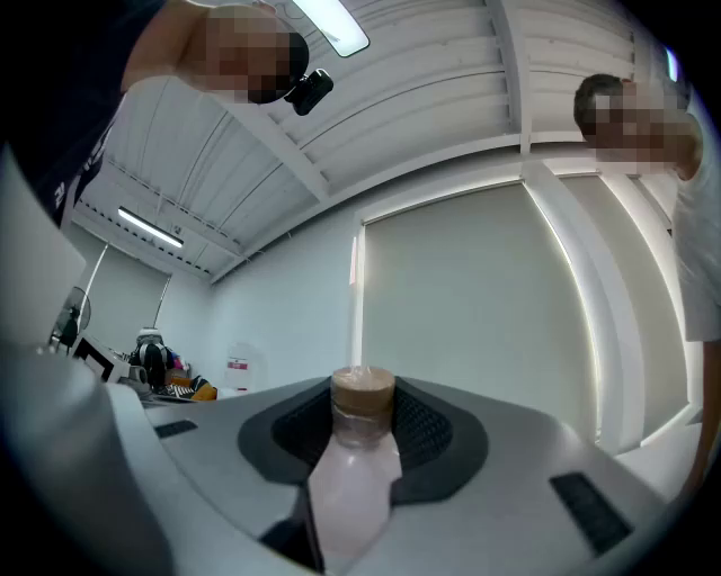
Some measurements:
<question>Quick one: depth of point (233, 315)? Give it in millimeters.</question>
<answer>Roughly 2284 mm.</answer>
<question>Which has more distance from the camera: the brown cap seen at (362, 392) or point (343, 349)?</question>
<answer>Farther: point (343, 349)</answer>
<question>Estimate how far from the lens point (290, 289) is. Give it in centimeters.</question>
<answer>That's 168.0 cm.</answer>
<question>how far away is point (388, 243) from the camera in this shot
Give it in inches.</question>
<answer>The depth is 57.6 in.</answer>
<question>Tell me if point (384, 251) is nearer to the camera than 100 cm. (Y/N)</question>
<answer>N.</answer>
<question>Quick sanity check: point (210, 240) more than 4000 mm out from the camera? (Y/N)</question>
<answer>N.</answer>
